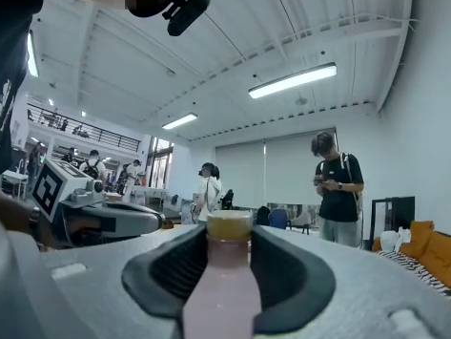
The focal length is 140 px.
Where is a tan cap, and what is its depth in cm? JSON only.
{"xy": [226, 225], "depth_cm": 9.9}
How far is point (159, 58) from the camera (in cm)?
188.8
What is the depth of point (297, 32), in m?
1.344
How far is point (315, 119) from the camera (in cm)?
310.8
